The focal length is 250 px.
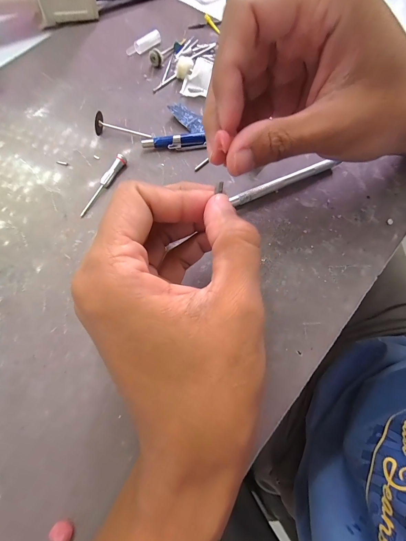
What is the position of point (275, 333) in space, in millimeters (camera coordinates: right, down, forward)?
(48, 41, 162)

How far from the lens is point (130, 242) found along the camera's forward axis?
0.306 ft

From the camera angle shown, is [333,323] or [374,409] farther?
[374,409]

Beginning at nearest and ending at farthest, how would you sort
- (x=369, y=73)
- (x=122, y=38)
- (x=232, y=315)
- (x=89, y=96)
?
(x=232, y=315) → (x=369, y=73) → (x=89, y=96) → (x=122, y=38)

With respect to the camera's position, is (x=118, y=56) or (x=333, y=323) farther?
(x=118, y=56)

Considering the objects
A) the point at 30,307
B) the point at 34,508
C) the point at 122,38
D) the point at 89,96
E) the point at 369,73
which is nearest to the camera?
the point at 369,73

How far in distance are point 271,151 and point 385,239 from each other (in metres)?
0.127

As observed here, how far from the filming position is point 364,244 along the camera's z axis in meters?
0.184

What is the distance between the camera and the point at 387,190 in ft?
0.657

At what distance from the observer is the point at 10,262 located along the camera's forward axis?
7.04 inches

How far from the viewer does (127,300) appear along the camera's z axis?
83 mm

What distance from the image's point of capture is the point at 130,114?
228 millimetres

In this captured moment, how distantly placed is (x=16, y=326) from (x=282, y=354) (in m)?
0.177

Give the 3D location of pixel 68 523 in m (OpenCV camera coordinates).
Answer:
(-0.069, 0.131, 0.126)

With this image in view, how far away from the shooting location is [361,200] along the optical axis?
0.644 feet

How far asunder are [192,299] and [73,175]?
0.176 m

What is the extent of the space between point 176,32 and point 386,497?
474mm

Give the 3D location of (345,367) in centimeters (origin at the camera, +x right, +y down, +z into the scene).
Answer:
(21.5, 14.7, 37.1)

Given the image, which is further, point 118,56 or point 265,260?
point 118,56

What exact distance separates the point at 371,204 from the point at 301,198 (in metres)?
0.056

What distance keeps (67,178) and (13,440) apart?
0.185m

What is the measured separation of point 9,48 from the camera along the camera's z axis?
0.259 m

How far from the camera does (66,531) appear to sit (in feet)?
0.407
